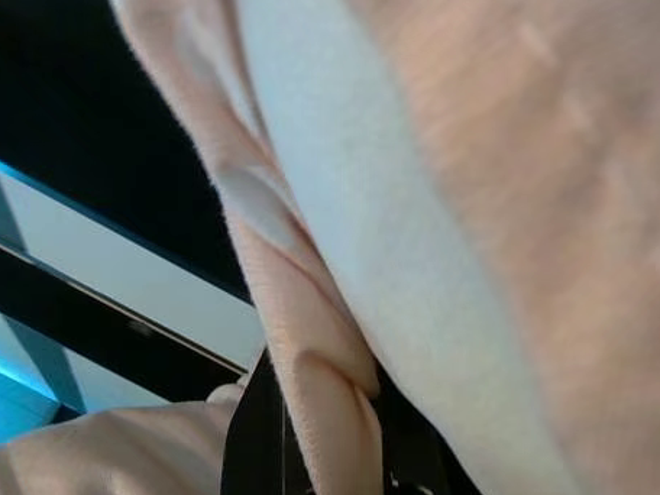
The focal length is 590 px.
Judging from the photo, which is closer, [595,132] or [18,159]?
[595,132]

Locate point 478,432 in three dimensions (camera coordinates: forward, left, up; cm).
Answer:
(6.1, -1.5, -1.9)

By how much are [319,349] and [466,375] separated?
0.016 m

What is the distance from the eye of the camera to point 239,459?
2.77 inches

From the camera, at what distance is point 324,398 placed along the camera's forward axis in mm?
63

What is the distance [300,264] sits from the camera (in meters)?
0.065

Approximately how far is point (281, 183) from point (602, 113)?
0.102ft

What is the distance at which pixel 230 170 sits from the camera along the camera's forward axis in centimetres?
6.3

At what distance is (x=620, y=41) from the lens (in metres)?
0.051

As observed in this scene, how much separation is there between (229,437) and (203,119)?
0.131ft

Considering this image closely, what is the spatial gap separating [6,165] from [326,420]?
2.926 ft

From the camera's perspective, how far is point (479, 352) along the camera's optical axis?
58 millimetres

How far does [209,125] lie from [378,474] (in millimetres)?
42

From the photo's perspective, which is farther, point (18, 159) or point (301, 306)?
point (18, 159)

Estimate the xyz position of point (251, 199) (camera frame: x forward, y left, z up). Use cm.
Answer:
(6.3, 0.9, 0.5)

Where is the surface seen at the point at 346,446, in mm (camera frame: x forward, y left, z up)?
(63, -2, -21)

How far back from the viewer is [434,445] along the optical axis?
6.5 cm

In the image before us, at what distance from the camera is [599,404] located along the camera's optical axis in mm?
54

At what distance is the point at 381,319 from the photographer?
0.064 meters
